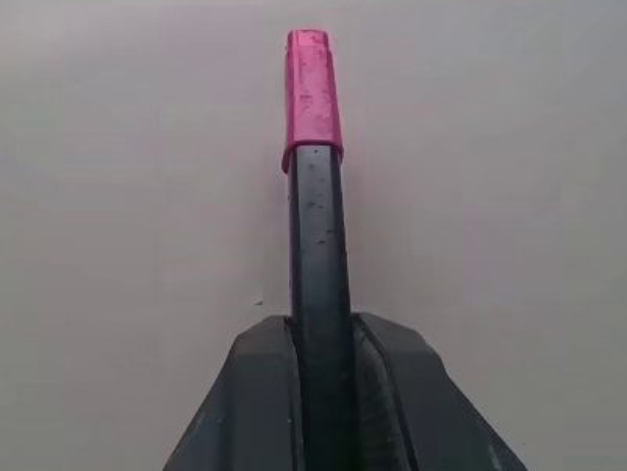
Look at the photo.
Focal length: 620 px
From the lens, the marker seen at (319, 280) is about 9.4 centimetres away.
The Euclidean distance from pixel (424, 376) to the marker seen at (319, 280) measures 2.6 centimetres.
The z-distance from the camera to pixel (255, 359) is 7.6 centimetres.
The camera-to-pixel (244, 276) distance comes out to 13.1 centimetres.
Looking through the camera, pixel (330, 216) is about 10.3 centimetres away.
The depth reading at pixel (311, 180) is 10.7 centimetres.
